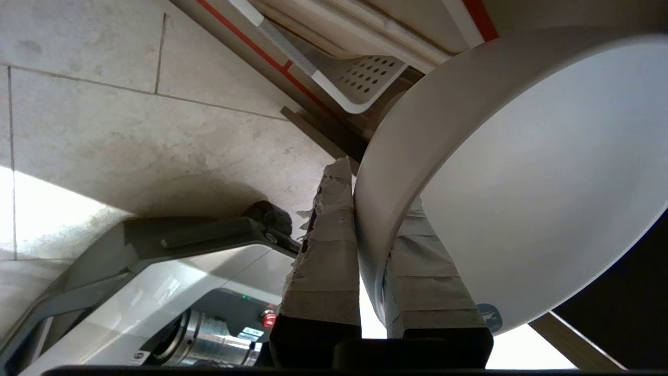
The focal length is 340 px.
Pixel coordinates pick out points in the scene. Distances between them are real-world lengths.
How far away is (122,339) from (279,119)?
17.40 inches

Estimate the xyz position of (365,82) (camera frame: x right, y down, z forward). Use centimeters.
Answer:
(4.3, -14.8, 45.3)

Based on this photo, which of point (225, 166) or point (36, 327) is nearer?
point (36, 327)

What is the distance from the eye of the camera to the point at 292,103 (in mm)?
558

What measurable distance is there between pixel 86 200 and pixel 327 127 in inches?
17.17

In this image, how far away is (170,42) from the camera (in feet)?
1.72

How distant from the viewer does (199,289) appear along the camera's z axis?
0.48m

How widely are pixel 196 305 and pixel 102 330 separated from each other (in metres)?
0.12

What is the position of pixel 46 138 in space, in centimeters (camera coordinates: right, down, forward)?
(-44.5, -8.5, 51.7)

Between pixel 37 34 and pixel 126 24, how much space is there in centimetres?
11.1

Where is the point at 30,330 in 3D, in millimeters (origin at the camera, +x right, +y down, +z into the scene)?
(-389, 176, 429)

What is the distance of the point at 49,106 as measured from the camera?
503 millimetres

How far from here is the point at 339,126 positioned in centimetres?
57.8

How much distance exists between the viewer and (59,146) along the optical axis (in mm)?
530

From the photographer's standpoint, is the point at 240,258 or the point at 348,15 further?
the point at 240,258

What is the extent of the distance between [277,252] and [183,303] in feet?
0.49

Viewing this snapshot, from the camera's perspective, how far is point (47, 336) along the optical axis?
0.44 meters

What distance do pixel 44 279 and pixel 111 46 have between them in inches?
17.17

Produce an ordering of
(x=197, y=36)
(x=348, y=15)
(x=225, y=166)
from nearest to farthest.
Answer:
(x=348, y=15) → (x=197, y=36) → (x=225, y=166)

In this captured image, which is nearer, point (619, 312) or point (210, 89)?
point (619, 312)

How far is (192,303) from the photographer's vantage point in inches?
18.96

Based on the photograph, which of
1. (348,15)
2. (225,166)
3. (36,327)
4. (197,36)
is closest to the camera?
(348,15)

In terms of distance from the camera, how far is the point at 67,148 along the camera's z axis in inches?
21.09
